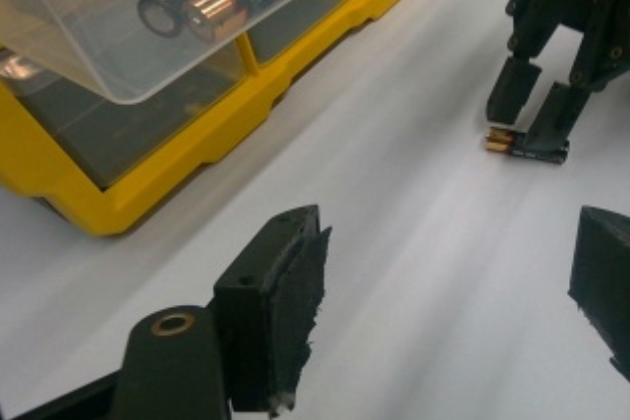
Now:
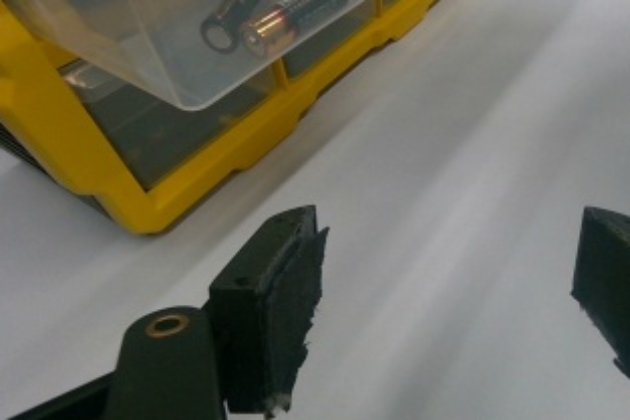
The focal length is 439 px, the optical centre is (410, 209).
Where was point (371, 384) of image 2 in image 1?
[351, 392]
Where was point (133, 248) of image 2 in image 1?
[95, 250]
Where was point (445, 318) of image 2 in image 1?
[429, 318]
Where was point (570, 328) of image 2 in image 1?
[561, 325]
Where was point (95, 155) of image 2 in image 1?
[38, 154]
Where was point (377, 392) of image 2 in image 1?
[357, 400]
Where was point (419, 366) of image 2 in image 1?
[402, 371]
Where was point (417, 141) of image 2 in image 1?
[398, 128]
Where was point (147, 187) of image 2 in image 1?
[104, 186]
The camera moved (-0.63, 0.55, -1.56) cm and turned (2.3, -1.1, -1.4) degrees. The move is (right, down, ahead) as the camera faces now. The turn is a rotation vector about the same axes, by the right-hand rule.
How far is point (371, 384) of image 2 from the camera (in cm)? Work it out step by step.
Match in image 1: (351, 392)
Lens distortion: small
Without the rotation = (351, 392) rotated by (-2.3, 1.1, 1.4) degrees = (354, 411)
Shift in y = 411 − 384 = 27 px
Pixels from centre = 411 − 209 = 202 px
Depth = (focal length × move down − pixels from centre × move ahead) / shift = (439 × 0.55 − 202 × (-1.56)) / 27 = (241.45 − (-315.12)) / 27 = 556.57 / 27 = 20.6 cm
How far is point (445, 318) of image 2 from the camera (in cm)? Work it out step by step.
Match in image 1: (429, 318)
Lens distortion: small
Without the rotation = (429, 318) rotated by (-2.3, 1.1, 1.4) degrees = (435, 338)
Shift in y = 338 − 318 = 20 px
Pixels from centre = 338 − 209 = 129 px
Depth = (focal length × move down − pixels from centre × move ahead) / shift = (439 × 0.55 − 129 × (-1.56)) / 20 = (241.45 − (-201.24)) / 20 = 442.69 / 20 = 22.1 cm
